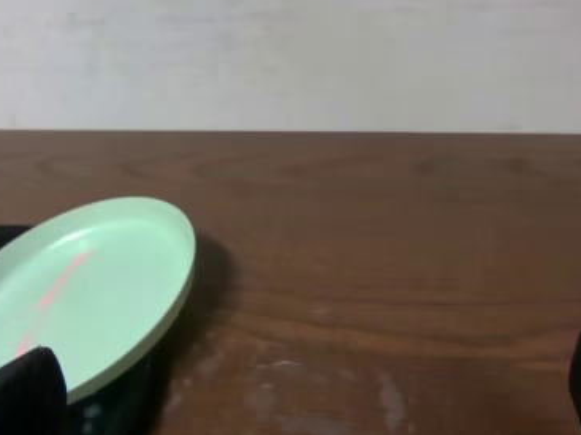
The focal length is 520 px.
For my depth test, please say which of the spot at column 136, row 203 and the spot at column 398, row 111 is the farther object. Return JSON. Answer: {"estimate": "spot at column 398, row 111"}
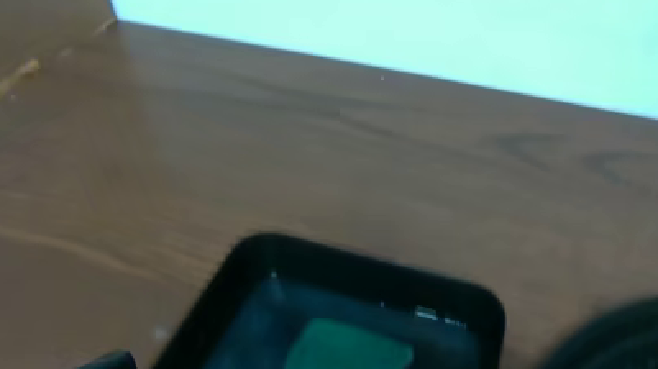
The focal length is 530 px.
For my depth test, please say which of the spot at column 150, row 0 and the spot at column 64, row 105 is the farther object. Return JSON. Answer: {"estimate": "spot at column 150, row 0"}
